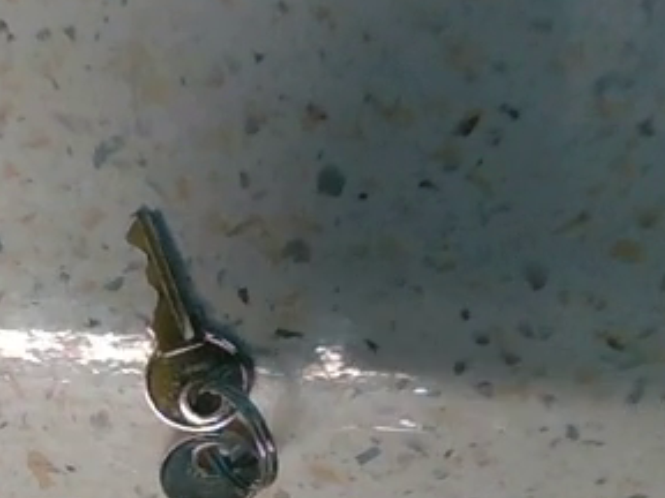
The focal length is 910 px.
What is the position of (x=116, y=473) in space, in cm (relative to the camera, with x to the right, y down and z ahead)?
(-3.1, 3.2, 13.0)

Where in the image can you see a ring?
[259, 436]

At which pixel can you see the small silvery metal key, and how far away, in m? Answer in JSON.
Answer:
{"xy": [172, 303], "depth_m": 0.119}

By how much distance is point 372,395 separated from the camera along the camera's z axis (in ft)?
0.40

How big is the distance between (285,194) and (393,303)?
0.02 meters

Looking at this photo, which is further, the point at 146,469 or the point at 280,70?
the point at 146,469

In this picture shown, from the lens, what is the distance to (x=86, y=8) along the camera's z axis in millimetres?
109

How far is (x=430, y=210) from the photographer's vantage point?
11.2cm

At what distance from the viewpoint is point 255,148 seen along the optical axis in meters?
0.11

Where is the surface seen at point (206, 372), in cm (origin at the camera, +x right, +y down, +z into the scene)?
(-1.7, 1.6, 12.1)

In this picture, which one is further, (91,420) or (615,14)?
(91,420)

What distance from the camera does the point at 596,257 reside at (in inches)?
4.39

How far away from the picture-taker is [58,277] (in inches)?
4.77

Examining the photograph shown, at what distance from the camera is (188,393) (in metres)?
0.12

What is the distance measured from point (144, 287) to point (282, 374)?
0.02 meters

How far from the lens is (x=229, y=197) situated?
11.5cm

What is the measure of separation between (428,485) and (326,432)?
0.051 feet

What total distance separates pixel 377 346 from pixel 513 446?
0.074 ft
